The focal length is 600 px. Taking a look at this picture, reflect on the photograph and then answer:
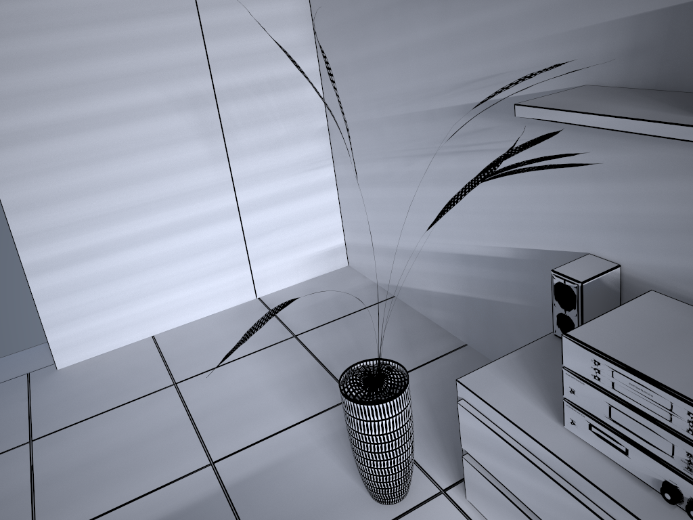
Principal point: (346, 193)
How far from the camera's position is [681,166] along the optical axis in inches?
61.1

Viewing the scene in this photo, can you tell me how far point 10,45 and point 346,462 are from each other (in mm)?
2208

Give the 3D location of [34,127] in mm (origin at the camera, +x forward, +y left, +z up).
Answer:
(2695, 1408, 298)

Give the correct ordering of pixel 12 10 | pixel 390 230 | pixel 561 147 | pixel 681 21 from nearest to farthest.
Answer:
pixel 681 21
pixel 561 147
pixel 12 10
pixel 390 230

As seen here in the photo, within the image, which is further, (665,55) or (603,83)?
(603,83)

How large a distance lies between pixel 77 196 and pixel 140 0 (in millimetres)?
973

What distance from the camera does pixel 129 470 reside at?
223cm

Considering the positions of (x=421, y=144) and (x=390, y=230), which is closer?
(x=421, y=144)

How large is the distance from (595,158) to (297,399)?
153 cm

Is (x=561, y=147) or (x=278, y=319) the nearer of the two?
(x=561, y=147)

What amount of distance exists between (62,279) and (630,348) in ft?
8.34

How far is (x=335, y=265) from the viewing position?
3.62m

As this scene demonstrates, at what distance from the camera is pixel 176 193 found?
3.07 metres

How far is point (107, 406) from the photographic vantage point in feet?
8.62

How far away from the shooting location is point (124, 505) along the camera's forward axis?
6.79 ft

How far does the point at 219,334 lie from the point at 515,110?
2.07 metres

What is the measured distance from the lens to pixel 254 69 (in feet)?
10.2

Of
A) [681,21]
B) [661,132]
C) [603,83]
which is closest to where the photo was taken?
[661,132]

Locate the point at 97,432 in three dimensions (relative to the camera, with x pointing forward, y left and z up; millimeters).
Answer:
(2463, 1027, -988)

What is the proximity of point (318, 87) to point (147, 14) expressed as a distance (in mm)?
962

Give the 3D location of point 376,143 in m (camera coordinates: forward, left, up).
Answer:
(2.95, -0.15, 0.25)

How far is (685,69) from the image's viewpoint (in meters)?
1.47

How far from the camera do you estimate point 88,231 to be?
2902mm
